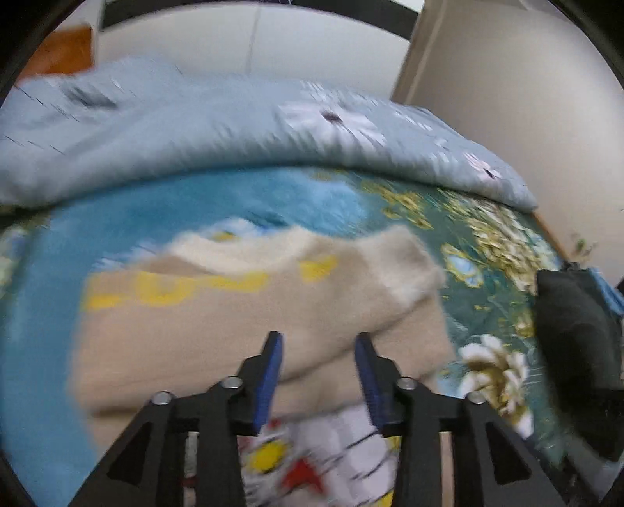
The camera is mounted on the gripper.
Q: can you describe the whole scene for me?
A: a gripper with two black fingers is in front of a folded beige garment on a bed with a blue-green floral cover, and part of a colorful cartoon-like print shows below the garment. a puffy light blue bedcover with daisy-like flowers is bunched up behind it, with a white and black headboard at the back. something dark and fabric-like sits at the right edge, next to a plain pale wall.
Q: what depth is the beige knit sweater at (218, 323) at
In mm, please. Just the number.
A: 164
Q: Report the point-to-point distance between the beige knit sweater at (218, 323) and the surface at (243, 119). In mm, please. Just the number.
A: 366
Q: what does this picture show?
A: a black two-fingered gripper reaching toward a beige garment with yellow markings, laid on a bed with a teal floral cover.
